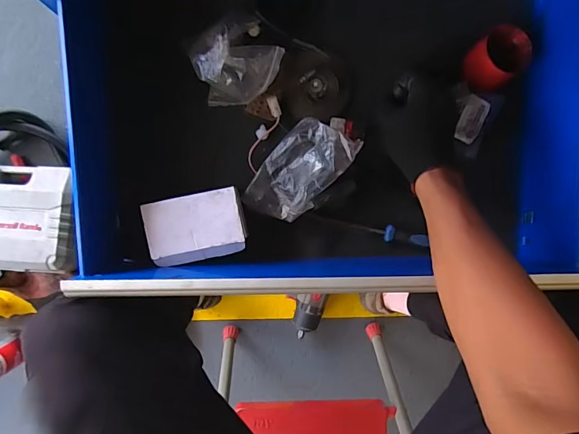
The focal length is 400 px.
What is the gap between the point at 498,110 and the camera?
544 millimetres

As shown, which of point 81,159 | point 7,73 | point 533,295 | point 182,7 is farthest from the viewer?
point 7,73

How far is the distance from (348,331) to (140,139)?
66.3 cm

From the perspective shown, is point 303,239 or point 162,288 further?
point 303,239

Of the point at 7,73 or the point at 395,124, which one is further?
the point at 7,73

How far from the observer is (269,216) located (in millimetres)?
561

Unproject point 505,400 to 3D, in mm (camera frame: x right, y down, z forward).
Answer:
(174, 148, 307)

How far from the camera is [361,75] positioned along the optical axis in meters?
0.62

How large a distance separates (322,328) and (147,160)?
60.0cm

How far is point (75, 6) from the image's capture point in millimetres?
462

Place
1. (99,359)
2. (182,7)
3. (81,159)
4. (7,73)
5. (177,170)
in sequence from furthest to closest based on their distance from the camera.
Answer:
(7,73), (177,170), (182,7), (81,159), (99,359)

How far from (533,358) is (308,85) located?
418mm

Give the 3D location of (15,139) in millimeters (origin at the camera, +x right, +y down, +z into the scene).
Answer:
(-628, -176, 926)

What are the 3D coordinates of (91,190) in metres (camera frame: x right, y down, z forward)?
(-0.237, -0.030, 0.477)

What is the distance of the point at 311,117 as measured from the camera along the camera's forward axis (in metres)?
0.54

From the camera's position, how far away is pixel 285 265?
55.4cm

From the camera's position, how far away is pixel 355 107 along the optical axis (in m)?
0.63

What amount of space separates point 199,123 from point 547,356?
1.699ft

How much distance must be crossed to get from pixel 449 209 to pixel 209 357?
0.71m

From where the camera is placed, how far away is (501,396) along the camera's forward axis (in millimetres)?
311

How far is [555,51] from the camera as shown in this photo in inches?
20.47

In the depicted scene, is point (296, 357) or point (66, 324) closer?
point (66, 324)

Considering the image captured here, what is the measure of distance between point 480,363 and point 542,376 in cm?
5.0
